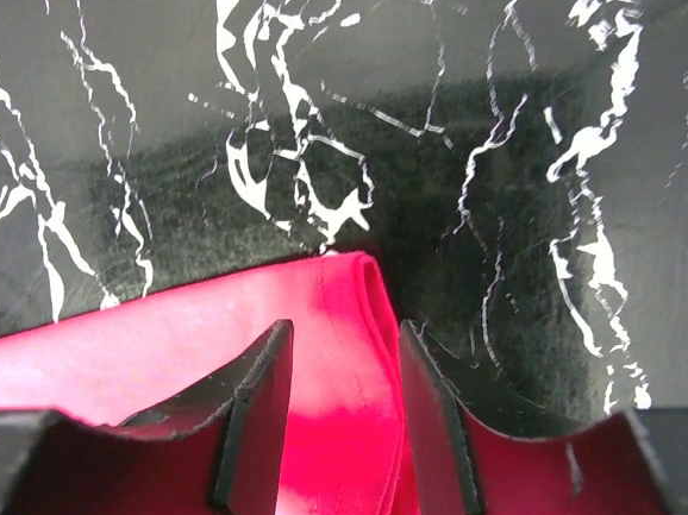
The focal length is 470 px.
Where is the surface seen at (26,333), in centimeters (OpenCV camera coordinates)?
(-14.1, 3.4, 20.6)

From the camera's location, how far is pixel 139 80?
17.5cm

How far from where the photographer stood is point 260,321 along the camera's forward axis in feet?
0.551

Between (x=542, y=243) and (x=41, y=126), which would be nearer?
(x=542, y=243)

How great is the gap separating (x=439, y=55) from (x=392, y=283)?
0.258 ft

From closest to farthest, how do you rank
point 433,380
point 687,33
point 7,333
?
point 433,380 < point 687,33 < point 7,333

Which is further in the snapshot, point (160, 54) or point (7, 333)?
point (7, 333)

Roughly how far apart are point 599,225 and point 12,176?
229 millimetres

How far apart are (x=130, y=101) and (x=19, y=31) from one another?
0.053 m

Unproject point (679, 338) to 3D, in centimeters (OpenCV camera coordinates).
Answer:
(11.3, 2.7, 15.3)

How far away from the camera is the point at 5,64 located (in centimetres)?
18.6

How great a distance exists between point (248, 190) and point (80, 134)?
0.241 feet

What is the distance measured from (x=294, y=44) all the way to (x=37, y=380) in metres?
0.176

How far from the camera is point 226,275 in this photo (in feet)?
0.605

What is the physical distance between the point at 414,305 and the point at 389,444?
0.164 feet

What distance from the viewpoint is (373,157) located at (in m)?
0.163

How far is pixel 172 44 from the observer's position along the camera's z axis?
6.69 inches

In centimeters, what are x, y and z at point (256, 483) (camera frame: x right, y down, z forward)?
(-1.8, 4.5, 9.2)

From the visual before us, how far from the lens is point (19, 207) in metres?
0.199

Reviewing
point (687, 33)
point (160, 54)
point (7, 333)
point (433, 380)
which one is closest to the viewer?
point (433, 380)

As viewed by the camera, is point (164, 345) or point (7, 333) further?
point (7, 333)

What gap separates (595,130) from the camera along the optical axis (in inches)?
5.75

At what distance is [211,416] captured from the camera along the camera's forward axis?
7.4cm
